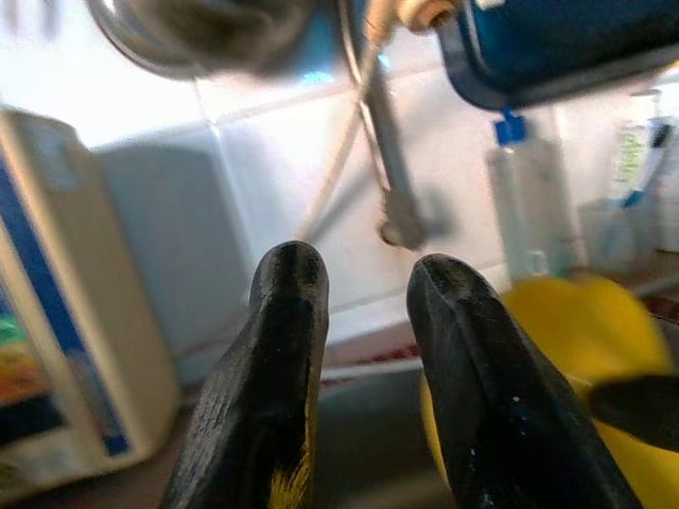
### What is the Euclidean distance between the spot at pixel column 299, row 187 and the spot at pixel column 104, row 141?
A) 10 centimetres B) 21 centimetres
B

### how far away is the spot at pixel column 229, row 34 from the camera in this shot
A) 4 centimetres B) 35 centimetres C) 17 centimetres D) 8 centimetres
B

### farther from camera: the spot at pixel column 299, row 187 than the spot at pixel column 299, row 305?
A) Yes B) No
A

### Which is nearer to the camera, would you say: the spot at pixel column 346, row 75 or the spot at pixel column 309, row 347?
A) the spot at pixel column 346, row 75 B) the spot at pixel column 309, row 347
B

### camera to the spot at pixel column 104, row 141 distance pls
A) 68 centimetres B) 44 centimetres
B

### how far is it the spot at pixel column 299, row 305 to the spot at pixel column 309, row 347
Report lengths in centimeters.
1 centimetre

